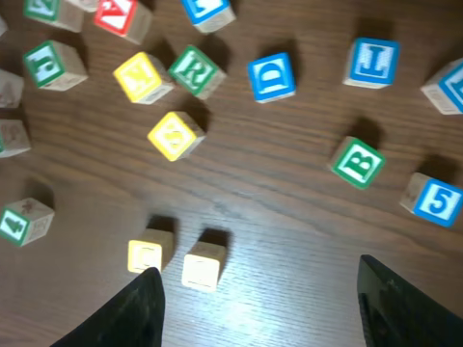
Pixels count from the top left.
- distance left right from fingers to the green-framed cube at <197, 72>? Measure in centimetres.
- 4.3cm to the left
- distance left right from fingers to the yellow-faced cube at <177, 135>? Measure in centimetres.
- 6.0cm to the left
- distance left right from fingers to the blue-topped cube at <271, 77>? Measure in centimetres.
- 1.5cm to the right
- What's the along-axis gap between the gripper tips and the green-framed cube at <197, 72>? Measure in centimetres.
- 18.1cm
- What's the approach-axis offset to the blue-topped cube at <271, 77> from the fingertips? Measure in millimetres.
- 173mm
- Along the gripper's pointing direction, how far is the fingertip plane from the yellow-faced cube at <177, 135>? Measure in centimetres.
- 17.0cm
